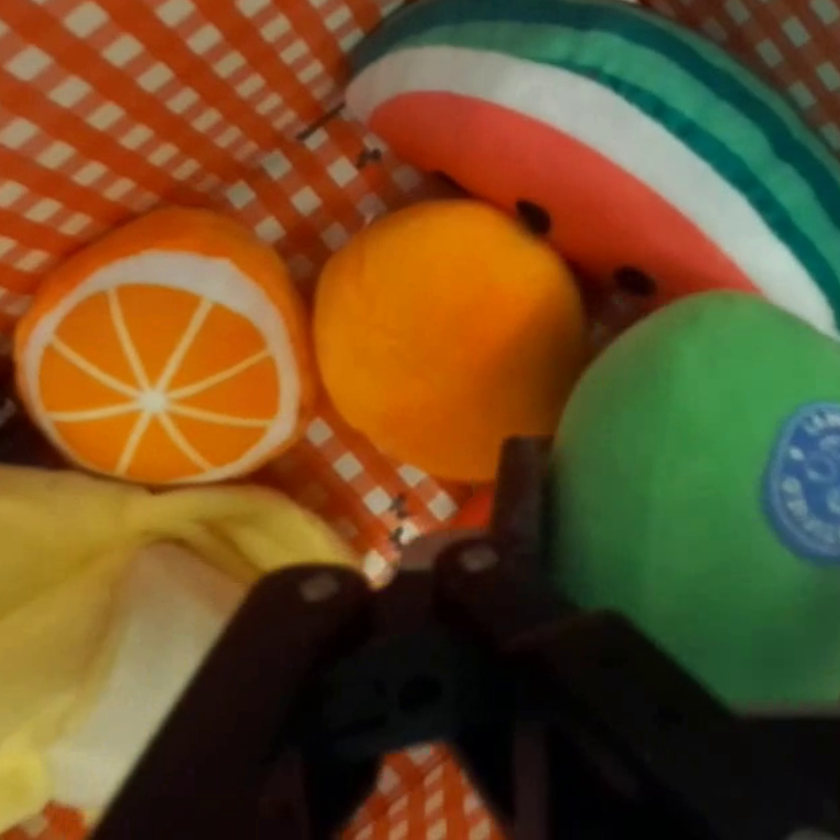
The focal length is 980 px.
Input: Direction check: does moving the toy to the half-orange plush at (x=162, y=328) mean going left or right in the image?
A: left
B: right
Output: A
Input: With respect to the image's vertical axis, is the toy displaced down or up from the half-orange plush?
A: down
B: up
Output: A
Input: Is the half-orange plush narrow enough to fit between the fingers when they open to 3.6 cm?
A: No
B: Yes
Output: A
